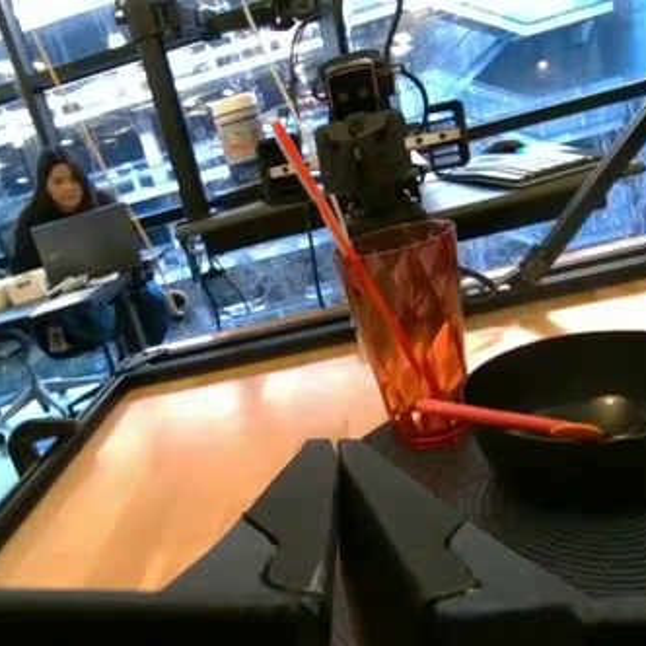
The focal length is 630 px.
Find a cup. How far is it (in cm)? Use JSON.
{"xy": [407, 253], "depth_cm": 43.7}
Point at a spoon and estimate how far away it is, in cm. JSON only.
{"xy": [501, 419], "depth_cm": 36.8}
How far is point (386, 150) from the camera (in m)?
0.531
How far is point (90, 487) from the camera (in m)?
0.567
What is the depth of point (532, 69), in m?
2.880
